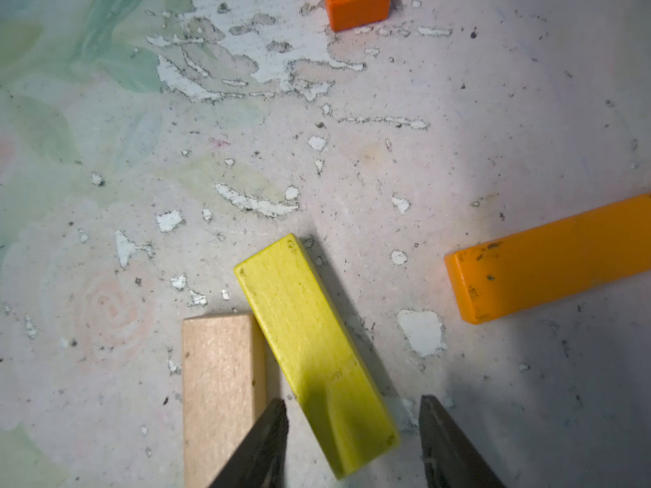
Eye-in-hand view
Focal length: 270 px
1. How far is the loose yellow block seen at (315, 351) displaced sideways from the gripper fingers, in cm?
1.3 cm to the left
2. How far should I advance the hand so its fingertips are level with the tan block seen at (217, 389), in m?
Roughly 0.014 m
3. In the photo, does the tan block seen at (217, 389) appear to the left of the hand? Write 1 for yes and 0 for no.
1
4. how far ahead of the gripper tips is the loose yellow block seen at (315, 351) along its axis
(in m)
Roughly 0.019 m
